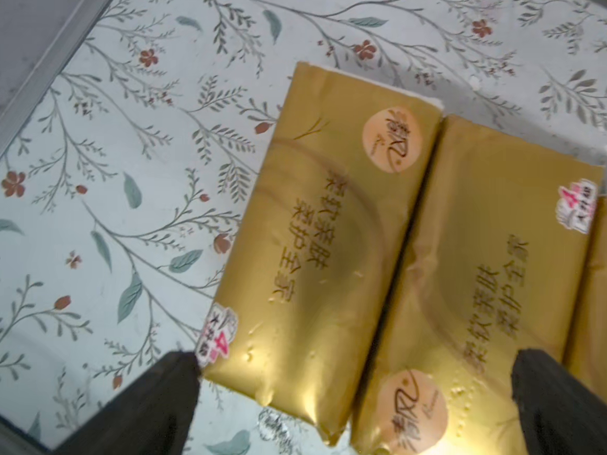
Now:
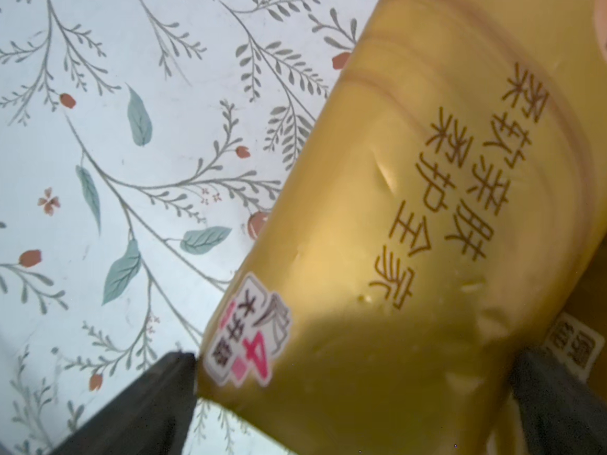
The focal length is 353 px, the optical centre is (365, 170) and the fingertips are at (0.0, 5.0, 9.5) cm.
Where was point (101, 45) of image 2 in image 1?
[102, 149]
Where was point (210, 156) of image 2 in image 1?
[182, 205]
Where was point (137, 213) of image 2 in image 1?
[137, 253]
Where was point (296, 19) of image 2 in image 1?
[228, 108]
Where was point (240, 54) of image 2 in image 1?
[195, 136]
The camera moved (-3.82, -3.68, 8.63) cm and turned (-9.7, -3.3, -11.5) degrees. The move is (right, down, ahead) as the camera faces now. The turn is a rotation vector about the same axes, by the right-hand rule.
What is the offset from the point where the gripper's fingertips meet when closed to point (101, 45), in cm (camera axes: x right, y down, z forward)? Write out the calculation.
Match in image 1: (102, 149)
Lens distortion: small
Corrected for the turn = (102, 149) rotated by (9.7, 3.3, 11.5) degrees = (139, 40)
Disparity in x = 139 - 101 = 38 px
Pixels from centre = 139 - 365 = -226 px
Depth = (focal length * move right - pixels from centre * move ahead) / disparity = (353 * (-3.82) - (-226) * 8.63) / 38 = (-1348.46 - (-1950.38)) / 38 = 601.92 / 38 = 15.8 cm
Right of the camera ≈ -11.8 cm
Down from the camera ≈ -5.3 cm
From the fingertips = (right, down, depth) - fingertips = (-11.8, -5.3, 15.8) - (0.0, 5.0, 9.5) = (-11.8, -10.3, 6.3) cm
Between the fingers? no
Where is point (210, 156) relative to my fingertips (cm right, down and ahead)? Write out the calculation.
Match in image 1: (182, 205)
Lens distortion: small, but non-square pixels can throw off triangulation
Depth ≈ 16.0 cm
Right of the camera = (x - centre x) * depth / focal length = (210 - 365) * 16.0 / 353 = -7.0 cm
Down from the camera = (y - centre y) * depth / focal length = (156 - 170) * 16.0 / 353 = -0.6 cm
From the fingertips = (right, down, depth) - fingertips = (-7.0, -0.6, 16.0) - (0.0, 5.0, 9.5) = (-7.0, -5.6, 6.5) cm
Between the fingers? no
